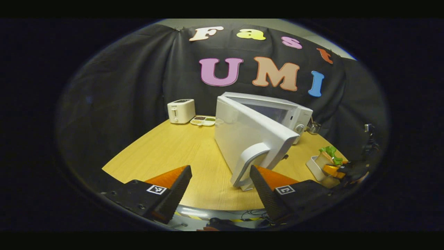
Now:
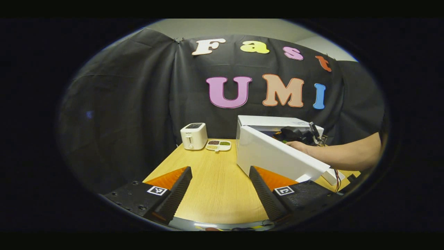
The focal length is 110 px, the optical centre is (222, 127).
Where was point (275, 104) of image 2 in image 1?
[265, 85]
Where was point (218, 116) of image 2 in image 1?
[208, 94]
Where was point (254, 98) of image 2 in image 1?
[245, 77]
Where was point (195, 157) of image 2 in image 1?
[177, 130]
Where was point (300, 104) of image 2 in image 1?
[294, 88]
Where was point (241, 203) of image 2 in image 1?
[203, 176]
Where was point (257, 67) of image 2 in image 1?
[251, 50]
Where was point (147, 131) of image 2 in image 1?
[139, 106]
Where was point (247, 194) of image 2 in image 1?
[213, 168]
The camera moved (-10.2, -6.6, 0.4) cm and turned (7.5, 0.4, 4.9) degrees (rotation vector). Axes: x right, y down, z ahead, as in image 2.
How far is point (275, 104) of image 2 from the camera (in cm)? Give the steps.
Same point in image 1: (265, 85)
Lens distortion: too large to triangulate
Estimated depth ≈ 71.2 cm
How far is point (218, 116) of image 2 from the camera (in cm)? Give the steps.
Same point in image 1: (208, 94)
Lens distortion: too large to triangulate
Estimated depth ≈ 78.1 cm
